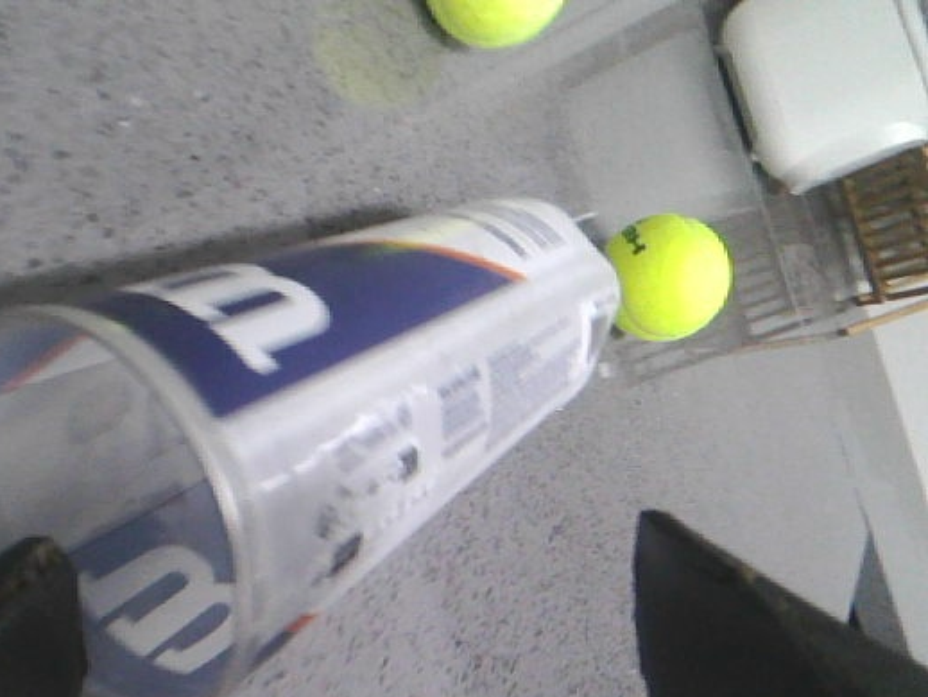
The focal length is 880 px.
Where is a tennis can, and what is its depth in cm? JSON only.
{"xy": [230, 434], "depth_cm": 13.7}
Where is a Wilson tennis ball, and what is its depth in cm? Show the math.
Location: (670, 260)
Endpoints: (662, 216), (681, 338)
Span in the image = √((681 − 662)² + (338 − 216)²) = 123 px
Actual span ≈ 6.4 cm
Distance from the camera = focal length × actual span ÷ span in the image = 880 × 6.4 ÷ 123 = 45.8 cm
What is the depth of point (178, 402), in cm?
13.5
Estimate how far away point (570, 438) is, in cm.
39.9
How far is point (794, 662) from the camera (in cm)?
7.8
